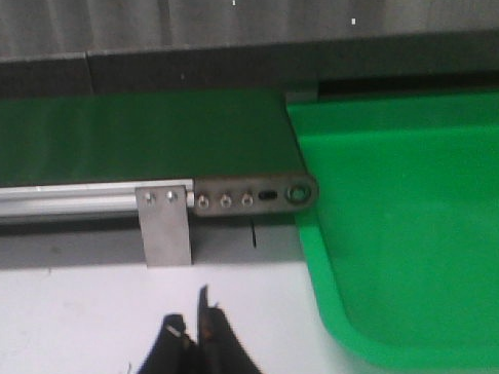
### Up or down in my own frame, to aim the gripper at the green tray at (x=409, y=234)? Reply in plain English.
In the gripper's frame, pointing straight at the green tray at (x=409, y=234) requires the gripper to move down.

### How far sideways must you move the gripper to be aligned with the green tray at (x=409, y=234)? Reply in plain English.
Seen from the wrist camera, the green tray at (x=409, y=234) is offset from the fingertips by 161mm right.

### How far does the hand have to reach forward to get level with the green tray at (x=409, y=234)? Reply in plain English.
The gripper's remaining advance to be level with the green tray at (x=409, y=234) is 252mm.

